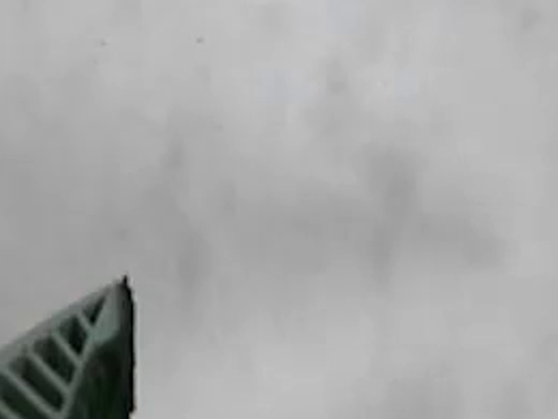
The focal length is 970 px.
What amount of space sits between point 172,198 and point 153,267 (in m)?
0.012

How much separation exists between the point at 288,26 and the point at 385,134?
0.023 meters

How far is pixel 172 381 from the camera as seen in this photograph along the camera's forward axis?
15.7 cm

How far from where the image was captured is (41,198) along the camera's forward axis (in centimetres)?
15.6

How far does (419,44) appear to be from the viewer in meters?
0.154

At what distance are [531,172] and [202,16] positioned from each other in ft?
0.187

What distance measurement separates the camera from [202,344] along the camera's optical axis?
0.156 metres

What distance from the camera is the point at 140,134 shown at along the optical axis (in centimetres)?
15.6

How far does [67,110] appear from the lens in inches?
6.14

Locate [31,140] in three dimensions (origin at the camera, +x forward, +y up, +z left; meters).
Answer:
(0.156, 0.011, 0.041)

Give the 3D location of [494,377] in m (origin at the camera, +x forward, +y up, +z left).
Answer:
(0.155, -0.025, -0.033)

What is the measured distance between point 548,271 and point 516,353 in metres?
0.013

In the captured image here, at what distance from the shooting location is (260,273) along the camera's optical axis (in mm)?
156

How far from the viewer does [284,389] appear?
6.14 inches

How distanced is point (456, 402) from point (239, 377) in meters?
0.033

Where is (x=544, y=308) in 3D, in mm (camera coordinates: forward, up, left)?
(154, -15, -40)

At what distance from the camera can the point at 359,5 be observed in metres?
0.154

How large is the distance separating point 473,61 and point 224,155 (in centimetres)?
4.2
